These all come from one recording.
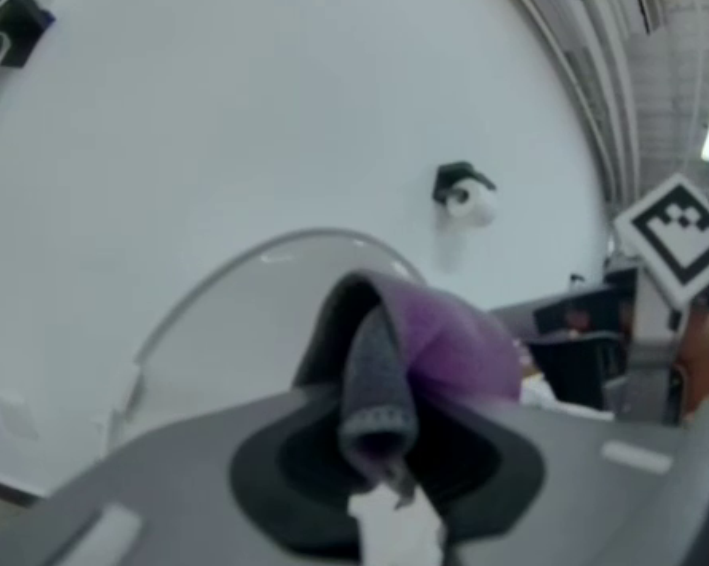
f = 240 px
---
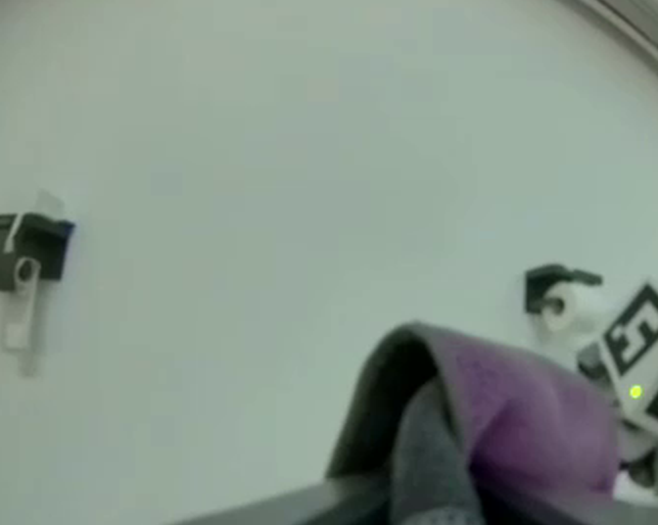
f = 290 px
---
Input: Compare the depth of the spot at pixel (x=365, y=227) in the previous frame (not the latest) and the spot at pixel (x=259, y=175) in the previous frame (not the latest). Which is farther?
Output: spot at pixel (x=365, y=227) in the previous frame (not the latest)
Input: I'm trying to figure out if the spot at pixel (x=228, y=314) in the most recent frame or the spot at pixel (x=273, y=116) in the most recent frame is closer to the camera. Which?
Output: spot at pixel (x=228, y=314) in the most recent frame
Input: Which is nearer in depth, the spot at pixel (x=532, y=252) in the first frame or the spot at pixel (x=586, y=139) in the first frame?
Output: spot at pixel (x=532, y=252) in the first frame
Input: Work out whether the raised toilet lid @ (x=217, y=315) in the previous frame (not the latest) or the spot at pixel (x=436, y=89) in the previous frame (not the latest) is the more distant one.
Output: spot at pixel (x=436, y=89) in the previous frame (not the latest)
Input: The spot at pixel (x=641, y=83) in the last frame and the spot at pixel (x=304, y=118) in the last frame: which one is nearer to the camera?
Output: spot at pixel (x=304, y=118) in the last frame
